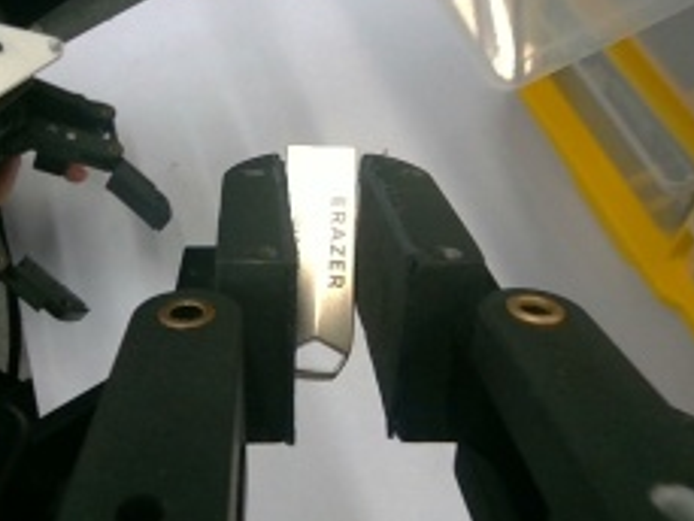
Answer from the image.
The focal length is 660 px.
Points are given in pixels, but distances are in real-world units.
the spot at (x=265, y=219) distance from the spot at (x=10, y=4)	1441 millimetres
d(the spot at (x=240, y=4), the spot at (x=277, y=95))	85 millimetres
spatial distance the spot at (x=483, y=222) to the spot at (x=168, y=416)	331 millimetres
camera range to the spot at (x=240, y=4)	458 millimetres
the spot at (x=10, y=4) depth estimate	1251 millimetres
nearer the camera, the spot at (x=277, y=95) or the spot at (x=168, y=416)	the spot at (x=168, y=416)
